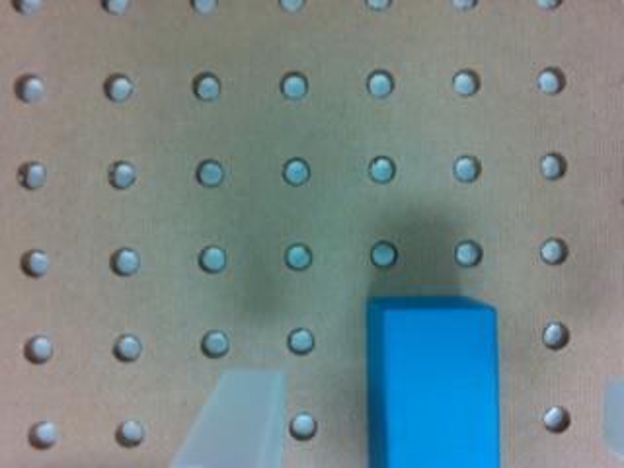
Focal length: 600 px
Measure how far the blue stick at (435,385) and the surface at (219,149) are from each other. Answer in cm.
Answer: 8.9cm
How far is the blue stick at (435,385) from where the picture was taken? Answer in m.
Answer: 0.149m
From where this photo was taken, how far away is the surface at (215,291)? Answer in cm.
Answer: 17.5cm
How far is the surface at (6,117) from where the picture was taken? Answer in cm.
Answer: 17.3cm
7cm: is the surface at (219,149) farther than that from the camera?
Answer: yes
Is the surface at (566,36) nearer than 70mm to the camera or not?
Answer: no
